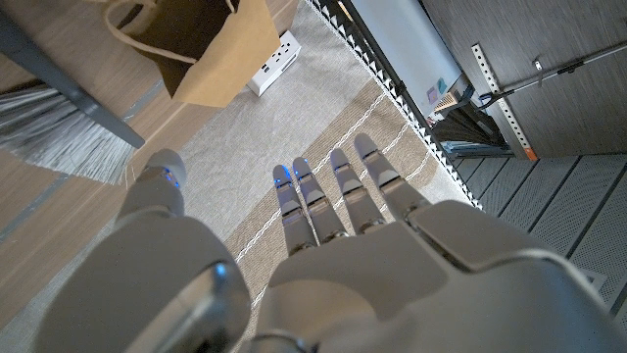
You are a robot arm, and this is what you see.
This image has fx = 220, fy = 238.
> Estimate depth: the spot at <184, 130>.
45.3 centimetres
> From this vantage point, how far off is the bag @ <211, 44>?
17.9 centimetres
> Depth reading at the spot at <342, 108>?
58.4 centimetres
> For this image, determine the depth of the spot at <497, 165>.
170.8 centimetres
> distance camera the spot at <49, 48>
14.7 centimetres
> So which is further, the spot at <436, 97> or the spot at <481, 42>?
the spot at <436, 97>
